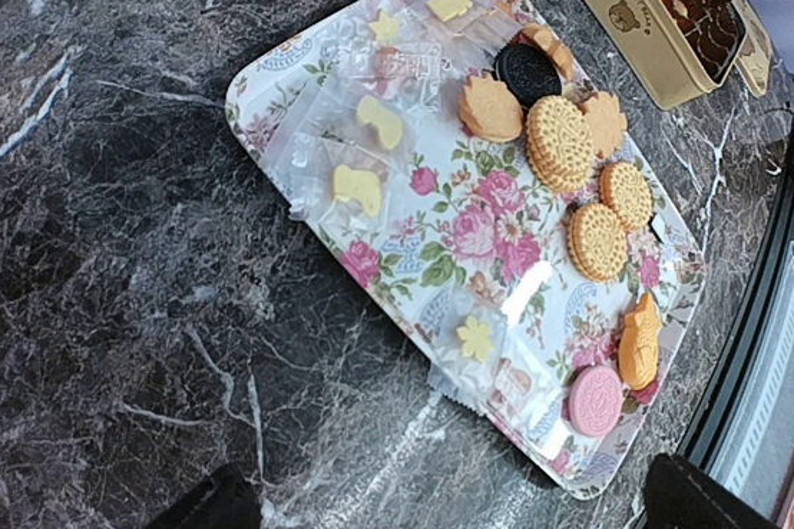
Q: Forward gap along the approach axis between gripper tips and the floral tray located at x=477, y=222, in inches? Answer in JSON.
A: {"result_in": 6.9}
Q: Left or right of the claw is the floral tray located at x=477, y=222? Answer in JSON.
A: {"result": "right"}
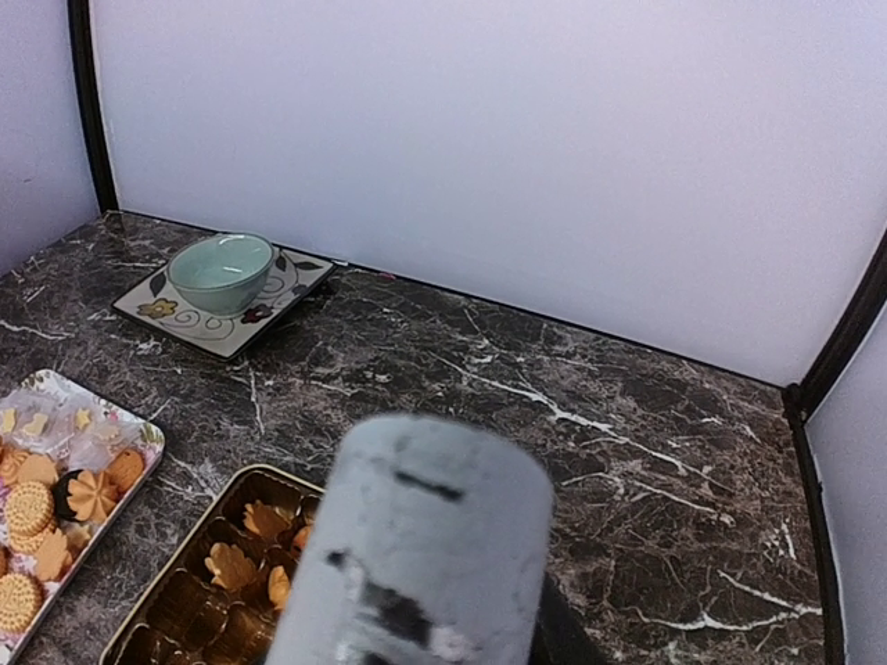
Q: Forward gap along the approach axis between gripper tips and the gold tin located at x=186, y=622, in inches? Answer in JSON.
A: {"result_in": 2.2}
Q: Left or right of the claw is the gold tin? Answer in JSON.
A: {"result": "left"}
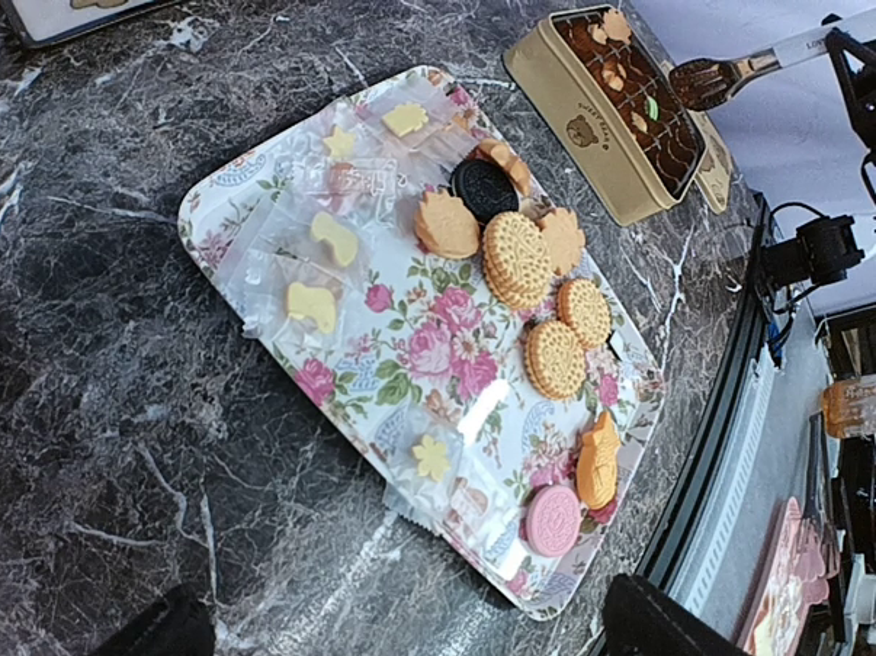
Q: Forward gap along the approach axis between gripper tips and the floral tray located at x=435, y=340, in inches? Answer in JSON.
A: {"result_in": 6.9}
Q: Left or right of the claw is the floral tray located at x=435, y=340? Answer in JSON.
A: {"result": "right"}
